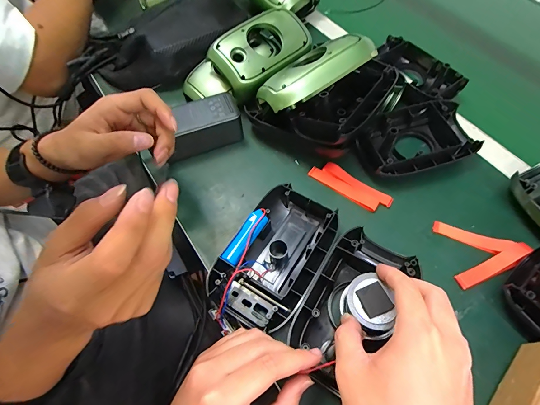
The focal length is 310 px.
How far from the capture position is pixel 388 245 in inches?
13.98

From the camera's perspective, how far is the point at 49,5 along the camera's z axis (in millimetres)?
512

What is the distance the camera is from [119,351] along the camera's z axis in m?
0.46

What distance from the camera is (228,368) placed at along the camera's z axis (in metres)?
0.22

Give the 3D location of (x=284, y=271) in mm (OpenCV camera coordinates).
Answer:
(18, 79, 347)

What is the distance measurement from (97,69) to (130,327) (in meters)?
0.43

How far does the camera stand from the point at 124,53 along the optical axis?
0.51m

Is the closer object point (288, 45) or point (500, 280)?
point (500, 280)

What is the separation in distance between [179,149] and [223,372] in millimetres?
287

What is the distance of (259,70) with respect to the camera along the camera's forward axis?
0.43 meters

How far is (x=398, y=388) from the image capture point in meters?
0.18

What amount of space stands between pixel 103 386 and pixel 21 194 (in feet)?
0.96

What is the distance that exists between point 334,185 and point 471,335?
0.735 ft

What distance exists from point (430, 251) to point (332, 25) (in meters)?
0.47

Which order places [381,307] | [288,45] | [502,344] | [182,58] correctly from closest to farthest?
1. [381,307]
2. [502,344]
3. [288,45]
4. [182,58]

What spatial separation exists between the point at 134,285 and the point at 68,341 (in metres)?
0.10

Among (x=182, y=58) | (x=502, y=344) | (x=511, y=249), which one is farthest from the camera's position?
(x=182, y=58)

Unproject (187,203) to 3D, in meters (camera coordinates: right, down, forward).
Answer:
(-0.108, 0.001, 0.406)

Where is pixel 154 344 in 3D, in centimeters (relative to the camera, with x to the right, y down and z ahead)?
(-18.3, 22.5, 49.3)

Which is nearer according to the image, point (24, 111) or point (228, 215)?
point (228, 215)

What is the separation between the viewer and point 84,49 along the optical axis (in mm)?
536

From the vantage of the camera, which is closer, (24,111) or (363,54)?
(363,54)

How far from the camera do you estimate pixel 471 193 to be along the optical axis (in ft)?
1.33
